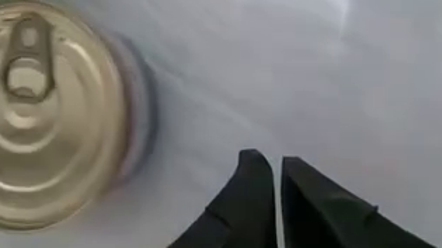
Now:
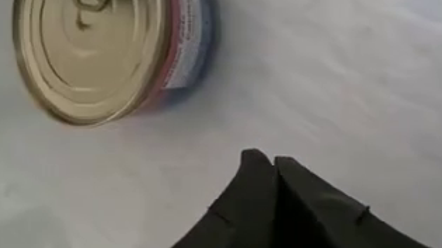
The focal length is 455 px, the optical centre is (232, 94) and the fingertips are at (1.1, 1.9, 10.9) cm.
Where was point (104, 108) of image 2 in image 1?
[68, 200]
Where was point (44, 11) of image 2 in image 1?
out of view
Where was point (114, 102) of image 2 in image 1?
[79, 191]
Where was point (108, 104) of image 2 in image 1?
[72, 194]
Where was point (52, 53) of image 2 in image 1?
out of view
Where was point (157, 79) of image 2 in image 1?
[122, 158]
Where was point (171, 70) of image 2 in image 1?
[131, 155]
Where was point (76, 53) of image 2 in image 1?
[18, 150]
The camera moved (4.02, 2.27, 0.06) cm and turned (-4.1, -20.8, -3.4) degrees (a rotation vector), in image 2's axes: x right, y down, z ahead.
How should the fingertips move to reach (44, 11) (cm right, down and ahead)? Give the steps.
Match in image 1: out of view, so can't triangulate
Depth by eye ≈ 19.9 cm
Right of the camera = (x − centre x) × depth ÷ focal length = (44 − 232) × 19.9 ÷ 455 = -8.2 cm
Down from the camera = (y − centre y) × depth ÷ focal length = (11 − 94) × 19.9 ÷ 455 = -3.6 cm
From the fingertips = (right, down, depth) − fingertips = (-8.2, -3.6, 19.9) − (1.1, 1.9, 10.9) = (-9.3, -5.5, 9.0) cm
Is that point where the fingertips would close? no
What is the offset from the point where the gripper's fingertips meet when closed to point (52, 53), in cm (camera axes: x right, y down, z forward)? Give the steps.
Match in image 1: out of view, so can't triangulate
Depth by eye ≈ 19.7 cm
Right of the camera = (x − centre x) × depth ÷ focal length = (52 − 232) × 19.7 ÷ 455 = -7.8 cm
Down from the camera = (y − centre y) × depth ÷ focal length = (53 − 94) × 19.7 ÷ 455 = -1.8 cm
From the fingertips = (right, down, depth) − fingertips = (-7.8, -1.8, 19.7) − (1.1, 1.9, 10.9) = (-8.9, -3.7, 8.8) cm
Is that point where the fingertips would close? no
